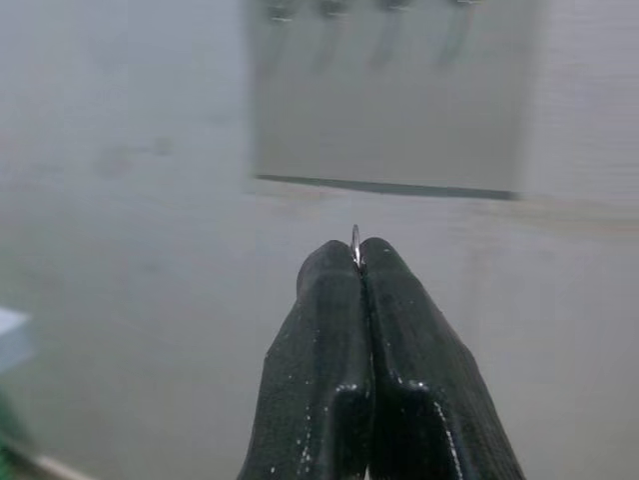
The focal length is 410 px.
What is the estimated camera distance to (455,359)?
62mm

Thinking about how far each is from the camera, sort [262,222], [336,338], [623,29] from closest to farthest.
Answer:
1. [336,338]
2. [623,29]
3. [262,222]

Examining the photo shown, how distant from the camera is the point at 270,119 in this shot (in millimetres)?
452

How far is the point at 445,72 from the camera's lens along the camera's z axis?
1.187 ft

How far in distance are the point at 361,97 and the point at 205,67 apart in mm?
197

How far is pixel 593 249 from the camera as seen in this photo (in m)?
0.358

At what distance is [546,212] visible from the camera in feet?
1.196

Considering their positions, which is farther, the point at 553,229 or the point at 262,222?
the point at 262,222

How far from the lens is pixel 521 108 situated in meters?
0.348

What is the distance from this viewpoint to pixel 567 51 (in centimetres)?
32.5

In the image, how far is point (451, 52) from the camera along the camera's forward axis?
1.164 feet

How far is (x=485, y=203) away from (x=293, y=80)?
9.06 inches

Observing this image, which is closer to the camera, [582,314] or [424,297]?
[424,297]

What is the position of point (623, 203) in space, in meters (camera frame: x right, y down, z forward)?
(0.255, -0.023, 0.340)

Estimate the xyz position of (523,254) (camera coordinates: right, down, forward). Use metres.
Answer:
(0.192, 0.021, 0.382)

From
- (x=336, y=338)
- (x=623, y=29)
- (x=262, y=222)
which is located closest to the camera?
(x=336, y=338)

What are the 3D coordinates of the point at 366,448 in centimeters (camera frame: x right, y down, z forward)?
(0.7, 3.2, 5.9)

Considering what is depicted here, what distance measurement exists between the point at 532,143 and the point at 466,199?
0.073 metres

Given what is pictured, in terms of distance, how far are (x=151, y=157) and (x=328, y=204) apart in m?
0.268

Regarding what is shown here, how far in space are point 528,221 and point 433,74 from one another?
159 mm

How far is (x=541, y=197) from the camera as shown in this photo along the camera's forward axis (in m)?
0.363

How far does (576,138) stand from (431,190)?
0.126m

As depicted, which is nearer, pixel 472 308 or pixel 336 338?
pixel 336 338
